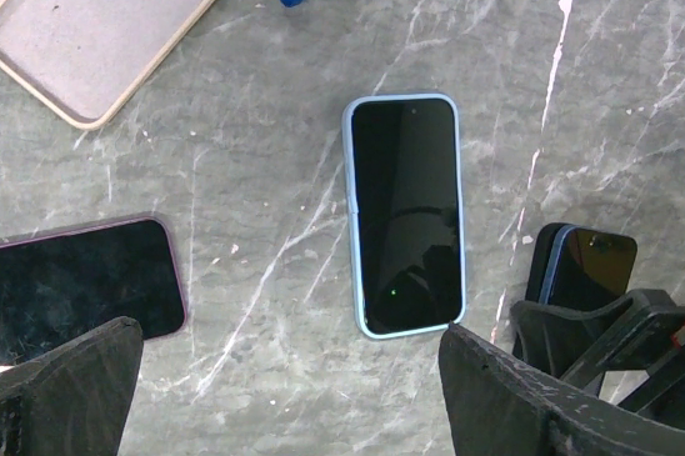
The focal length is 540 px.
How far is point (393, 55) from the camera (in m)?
0.338
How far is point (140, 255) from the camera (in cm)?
30.9
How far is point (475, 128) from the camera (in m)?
0.359
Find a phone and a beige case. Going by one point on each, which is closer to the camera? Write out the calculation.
Phone: pixel (401, 126), depth ≈ 33.3 cm
Beige case: pixel (88, 23), depth ≈ 29.0 cm
Compare the depths: 29.0 < 33.3
Closer to the camera: beige case
